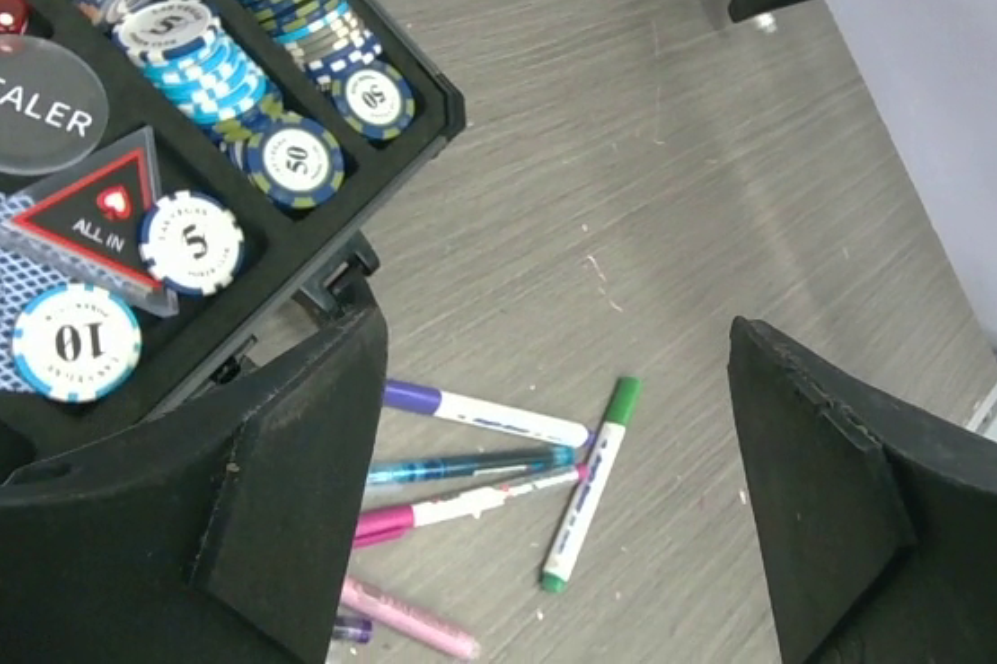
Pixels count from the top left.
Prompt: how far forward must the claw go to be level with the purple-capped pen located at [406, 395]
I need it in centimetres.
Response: 9.5

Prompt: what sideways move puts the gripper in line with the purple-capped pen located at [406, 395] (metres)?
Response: left: 0.073

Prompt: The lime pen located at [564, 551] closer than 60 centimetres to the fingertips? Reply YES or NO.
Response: YES.

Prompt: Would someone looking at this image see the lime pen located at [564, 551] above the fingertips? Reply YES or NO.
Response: NO.

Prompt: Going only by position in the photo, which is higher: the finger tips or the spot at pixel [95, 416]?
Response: The finger tips.

